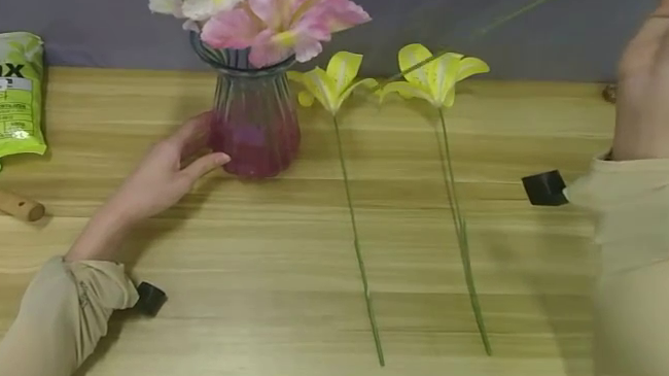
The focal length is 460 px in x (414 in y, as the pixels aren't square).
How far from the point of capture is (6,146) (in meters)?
0.503

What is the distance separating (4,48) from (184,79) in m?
0.230

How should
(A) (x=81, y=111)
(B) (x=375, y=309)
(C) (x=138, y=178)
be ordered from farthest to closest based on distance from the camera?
(A) (x=81, y=111), (B) (x=375, y=309), (C) (x=138, y=178)

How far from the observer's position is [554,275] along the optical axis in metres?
0.528

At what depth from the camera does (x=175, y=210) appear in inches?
20.41

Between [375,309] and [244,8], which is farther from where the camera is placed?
[375,309]

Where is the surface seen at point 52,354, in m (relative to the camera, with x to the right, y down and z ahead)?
(-0.223, 0.145, 0.378)

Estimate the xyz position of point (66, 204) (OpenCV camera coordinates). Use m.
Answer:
(-0.299, 0.022, 0.506)

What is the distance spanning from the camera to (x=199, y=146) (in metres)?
0.529

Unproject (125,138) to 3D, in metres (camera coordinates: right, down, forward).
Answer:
(-0.257, -0.065, 0.548)

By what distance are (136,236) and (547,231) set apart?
45.0cm

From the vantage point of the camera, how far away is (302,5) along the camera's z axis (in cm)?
36.1

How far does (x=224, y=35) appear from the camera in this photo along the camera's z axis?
325 mm

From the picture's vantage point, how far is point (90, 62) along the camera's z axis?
59.1cm

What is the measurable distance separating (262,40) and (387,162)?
0.963 feet

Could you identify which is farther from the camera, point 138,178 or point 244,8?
point 138,178

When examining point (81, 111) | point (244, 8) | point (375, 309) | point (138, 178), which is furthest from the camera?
point (81, 111)

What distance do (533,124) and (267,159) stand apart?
1.128 ft

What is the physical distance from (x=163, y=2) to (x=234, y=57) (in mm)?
82

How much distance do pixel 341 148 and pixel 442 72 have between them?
0.529ft

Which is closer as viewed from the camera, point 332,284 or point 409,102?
point 332,284

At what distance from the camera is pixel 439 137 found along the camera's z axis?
60.3cm

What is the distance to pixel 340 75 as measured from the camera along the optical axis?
1.775ft
